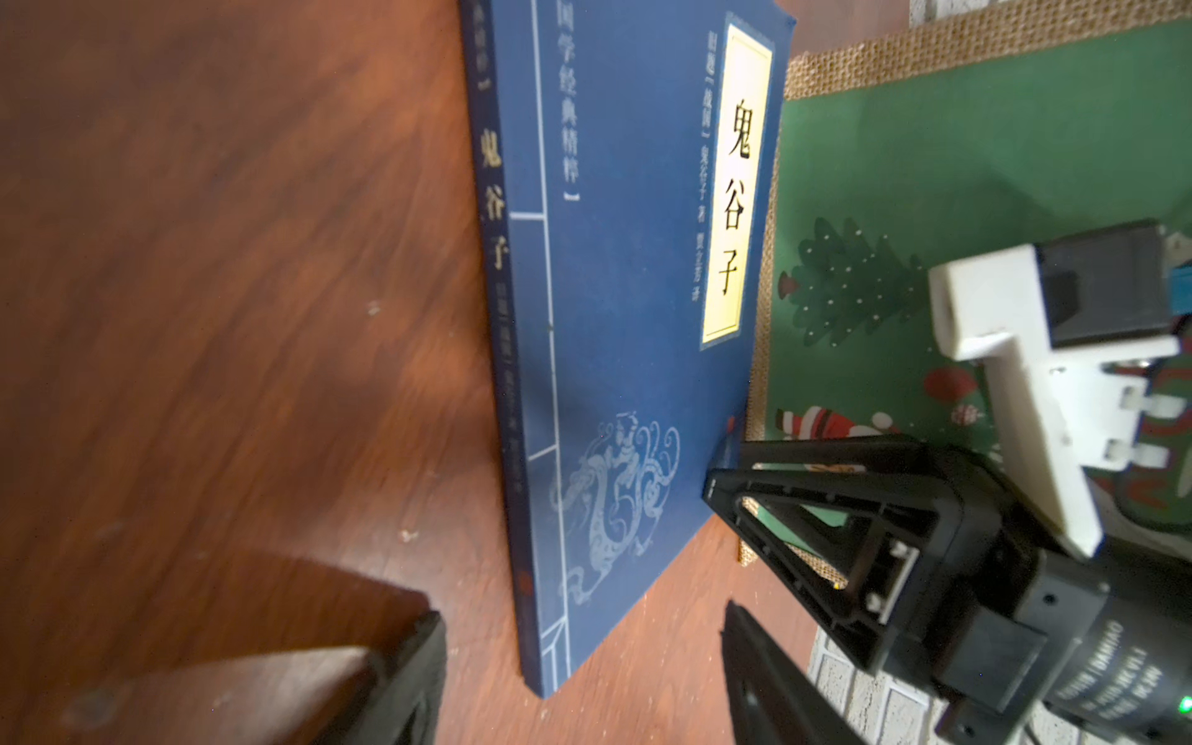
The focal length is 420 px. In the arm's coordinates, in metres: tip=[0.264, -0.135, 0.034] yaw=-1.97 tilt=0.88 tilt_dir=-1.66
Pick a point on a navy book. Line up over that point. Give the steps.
Navy book: at (626, 99)
Where the gripper would land: (534, 579)
Error right in the image ≈ 0.031 m
Error up in the image ≈ 0.110 m
Image right, in the arm's axes = (cos(yaw), sin(yaw)) = (cos(-1.97), sin(-1.97)) = (-0.389, -0.921)
Image up, in the arm's axes = (-sin(yaw), cos(yaw)) = (0.921, -0.389)
Move = error right × image right + error up × image up = 0.031 × (-0.389, -0.921) + 0.110 × (0.921, -0.389) = (0.089, -0.071) m
Target = tip + move = (0.264, -0.135) + (0.089, -0.071) = (0.353, -0.206) m
Length of the move = √(0.089² + (-0.071)²) = 0.114 m
Lined up before moving (within 0.02 m)? 0.114 ≥ 0.02, so no
